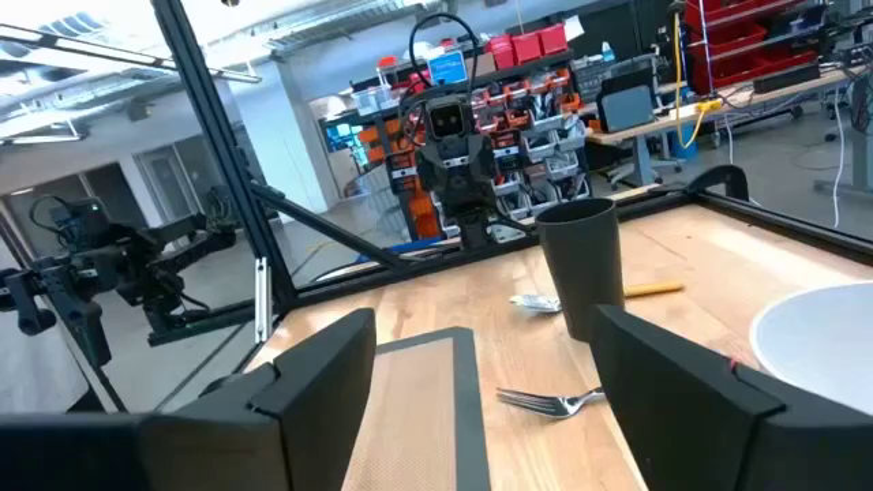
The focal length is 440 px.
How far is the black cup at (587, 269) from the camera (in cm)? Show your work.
Physical size ≈ 6.3 cm
Edge pixels: (552, 277), (619, 263)
Size in the image = √((619 - 552)² + (277 - 263)²) = 68 px
Depth = focal length × physical size / size in the image = 440 × 6.3 / 68 = 40.8 cm
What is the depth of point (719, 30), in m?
3.70
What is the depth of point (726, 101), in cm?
211.8
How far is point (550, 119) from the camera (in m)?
2.19
